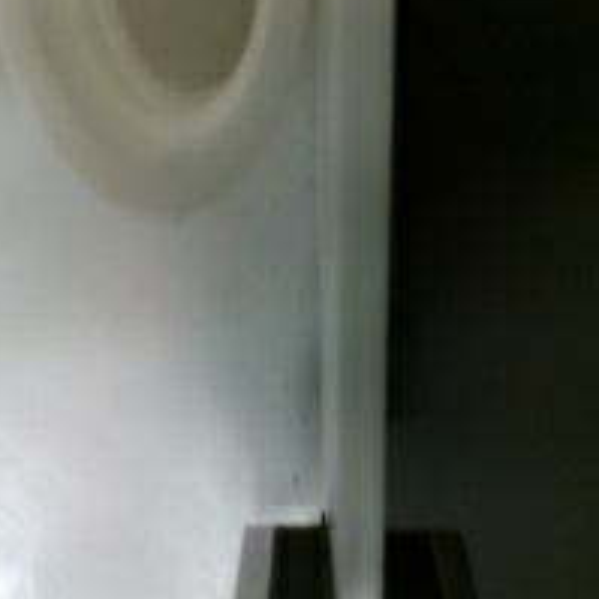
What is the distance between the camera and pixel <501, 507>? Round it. Maybe 12 cm.
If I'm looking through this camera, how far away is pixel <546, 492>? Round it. The depth is 12 cm.
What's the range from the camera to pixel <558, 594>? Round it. 13 cm from the camera.
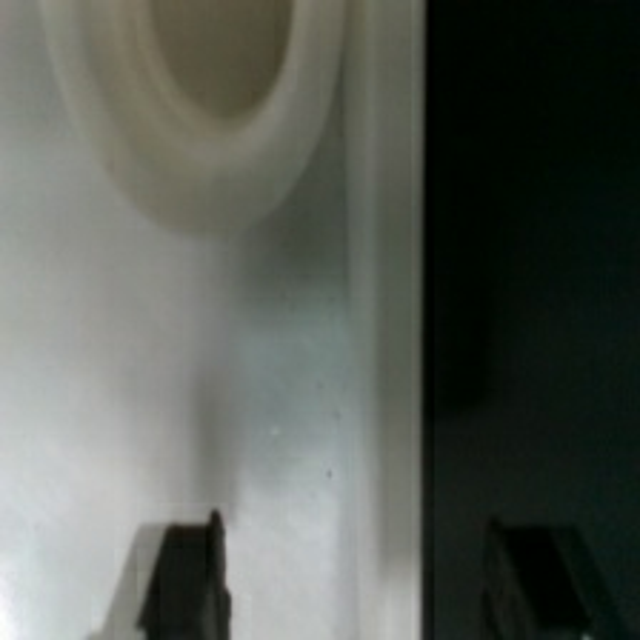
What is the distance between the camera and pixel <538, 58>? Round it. Maybe 12 cm.
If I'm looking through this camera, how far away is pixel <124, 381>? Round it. The depth is 13 cm.
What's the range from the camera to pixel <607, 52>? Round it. 12 cm from the camera.
